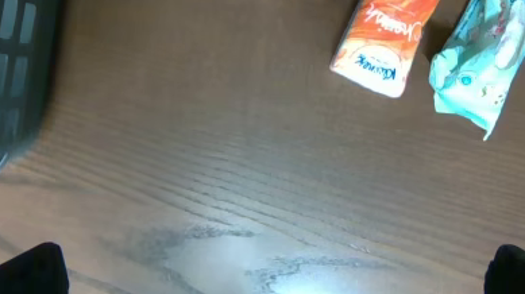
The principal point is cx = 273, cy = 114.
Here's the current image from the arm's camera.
- In m, how far is the little orange packet from the fingertips along x, y and z, given camera axes x right, y down, z forward? Positive values mean it lies in that axis's positive direction from the fingertips.
= (0.066, -0.071, 0.191)
